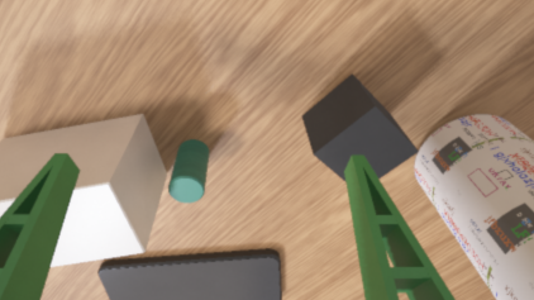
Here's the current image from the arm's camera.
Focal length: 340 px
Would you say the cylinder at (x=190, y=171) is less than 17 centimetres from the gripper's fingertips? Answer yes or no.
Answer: Yes
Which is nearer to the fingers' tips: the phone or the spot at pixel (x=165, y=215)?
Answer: The spot at pixel (x=165, y=215)
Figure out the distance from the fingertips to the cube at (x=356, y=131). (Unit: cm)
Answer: Roughly 8.0 centimetres
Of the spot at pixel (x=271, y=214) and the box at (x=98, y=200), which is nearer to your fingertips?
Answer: The box at (x=98, y=200)
